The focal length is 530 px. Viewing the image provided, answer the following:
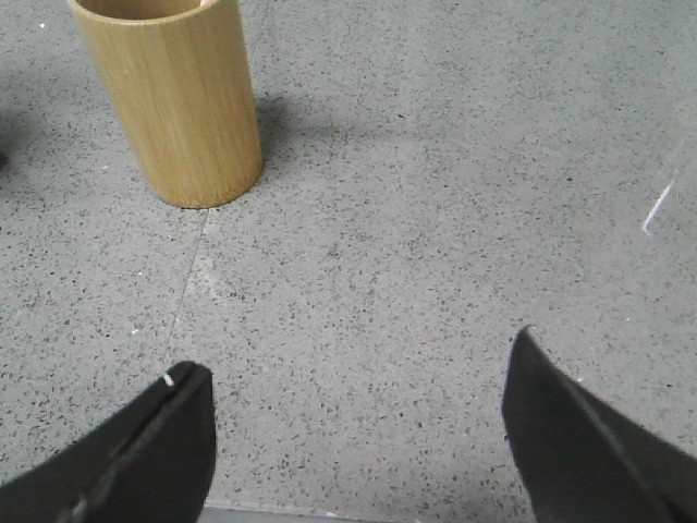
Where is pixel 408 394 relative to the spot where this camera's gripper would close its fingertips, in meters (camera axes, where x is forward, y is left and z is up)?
(0.159, -0.030, -0.043)

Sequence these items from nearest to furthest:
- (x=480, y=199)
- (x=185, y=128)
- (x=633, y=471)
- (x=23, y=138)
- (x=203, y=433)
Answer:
(x=633, y=471), (x=203, y=433), (x=185, y=128), (x=480, y=199), (x=23, y=138)

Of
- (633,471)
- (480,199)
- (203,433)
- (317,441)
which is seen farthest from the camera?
(480,199)

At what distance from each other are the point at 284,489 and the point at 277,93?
287mm

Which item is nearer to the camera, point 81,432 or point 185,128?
point 81,432

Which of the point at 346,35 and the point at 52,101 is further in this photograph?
the point at 346,35

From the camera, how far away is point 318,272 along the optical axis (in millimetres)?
320

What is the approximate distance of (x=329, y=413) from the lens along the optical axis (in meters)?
0.27

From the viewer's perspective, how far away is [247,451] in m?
0.26

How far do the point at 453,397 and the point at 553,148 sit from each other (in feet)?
0.66

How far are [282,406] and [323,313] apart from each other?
5.7 cm

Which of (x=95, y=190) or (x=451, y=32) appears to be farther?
(x=451, y=32)

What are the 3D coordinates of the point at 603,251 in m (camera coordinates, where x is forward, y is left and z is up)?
(0.327, -0.157, -0.001)

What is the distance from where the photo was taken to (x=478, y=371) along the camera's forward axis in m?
0.28

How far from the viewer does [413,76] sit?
0.43 metres

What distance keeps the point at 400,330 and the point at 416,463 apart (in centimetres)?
7.0

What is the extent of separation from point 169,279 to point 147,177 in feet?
0.23

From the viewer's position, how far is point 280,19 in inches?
18.79

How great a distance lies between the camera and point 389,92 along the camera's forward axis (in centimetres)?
41.7

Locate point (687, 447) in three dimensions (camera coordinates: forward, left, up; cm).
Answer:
(26.0, -16.5, -9.5)

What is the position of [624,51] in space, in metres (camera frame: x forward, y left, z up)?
(0.444, -0.230, 0.162)

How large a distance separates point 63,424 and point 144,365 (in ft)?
0.15

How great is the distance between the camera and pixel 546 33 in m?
0.46

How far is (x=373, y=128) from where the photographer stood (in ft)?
1.29

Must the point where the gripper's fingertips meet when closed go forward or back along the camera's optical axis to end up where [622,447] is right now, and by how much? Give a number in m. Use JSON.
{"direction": "back", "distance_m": 0.040}

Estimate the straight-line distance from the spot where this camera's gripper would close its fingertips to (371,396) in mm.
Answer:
165

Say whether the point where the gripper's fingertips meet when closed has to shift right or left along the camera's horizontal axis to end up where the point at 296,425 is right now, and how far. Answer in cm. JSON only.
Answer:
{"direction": "left", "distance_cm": 2.7}
